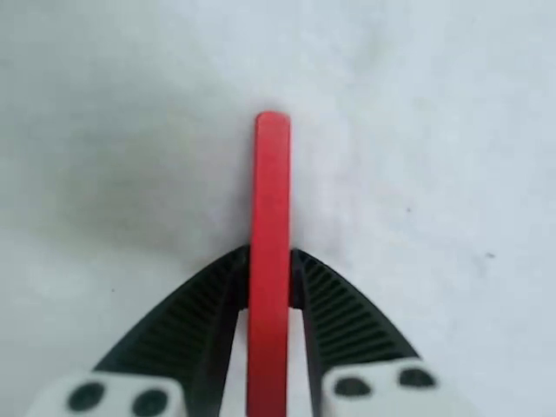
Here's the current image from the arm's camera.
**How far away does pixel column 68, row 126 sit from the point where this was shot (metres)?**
0.113m

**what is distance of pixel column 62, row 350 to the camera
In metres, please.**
0.142m

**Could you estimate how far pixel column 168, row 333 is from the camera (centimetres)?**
9.1cm

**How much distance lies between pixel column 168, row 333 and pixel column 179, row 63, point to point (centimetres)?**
6.9cm

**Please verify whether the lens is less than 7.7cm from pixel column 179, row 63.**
No

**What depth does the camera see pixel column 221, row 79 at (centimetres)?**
10.9cm

